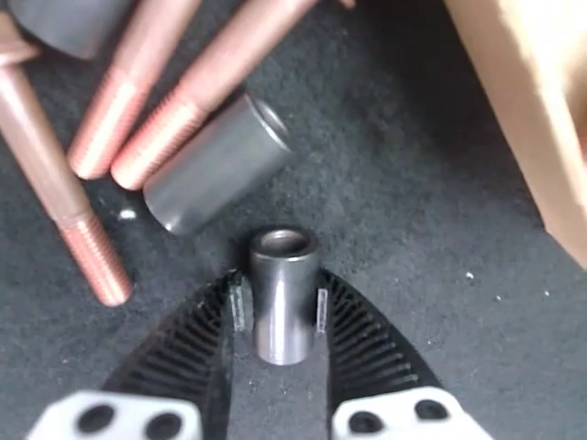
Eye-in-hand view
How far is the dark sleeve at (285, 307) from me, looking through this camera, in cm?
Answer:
About 11.7 cm
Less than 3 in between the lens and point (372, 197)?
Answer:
No
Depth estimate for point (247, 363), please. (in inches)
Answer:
About 5.9 in
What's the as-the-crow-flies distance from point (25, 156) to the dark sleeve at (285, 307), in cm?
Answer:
About 7.8 cm
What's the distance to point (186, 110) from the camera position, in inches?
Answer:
About 4.2 in
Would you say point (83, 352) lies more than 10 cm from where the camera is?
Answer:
Yes
